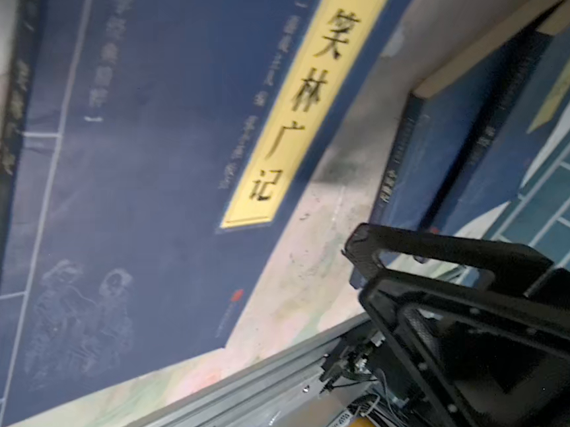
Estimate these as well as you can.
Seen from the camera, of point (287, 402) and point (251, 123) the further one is point (287, 402).
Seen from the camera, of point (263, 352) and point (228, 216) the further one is point (263, 352).
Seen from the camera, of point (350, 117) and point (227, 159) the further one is point (350, 117).
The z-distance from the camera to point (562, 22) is 12 inches.
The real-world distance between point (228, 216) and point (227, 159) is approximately 1 inch.
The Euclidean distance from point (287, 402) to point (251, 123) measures 16 inches.
